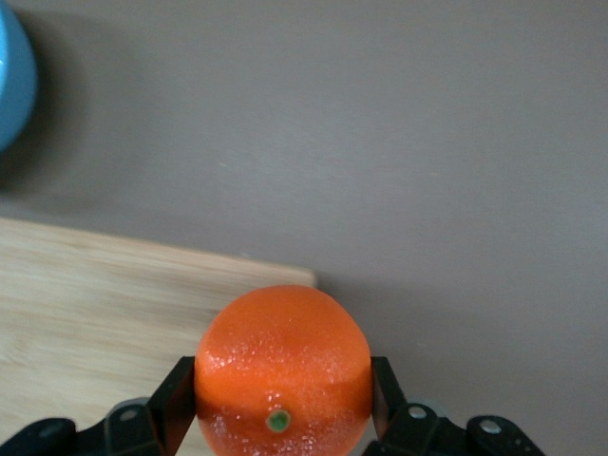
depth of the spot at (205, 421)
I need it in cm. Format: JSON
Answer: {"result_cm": 13.7}
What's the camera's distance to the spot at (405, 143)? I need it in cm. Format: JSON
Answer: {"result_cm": 25.3}
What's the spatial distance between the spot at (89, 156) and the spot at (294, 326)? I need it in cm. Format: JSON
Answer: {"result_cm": 19.8}
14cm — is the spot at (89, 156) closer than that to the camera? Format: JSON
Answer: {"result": false}
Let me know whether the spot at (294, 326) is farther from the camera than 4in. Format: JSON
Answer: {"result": true}
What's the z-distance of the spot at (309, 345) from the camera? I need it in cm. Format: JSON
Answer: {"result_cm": 13.8}
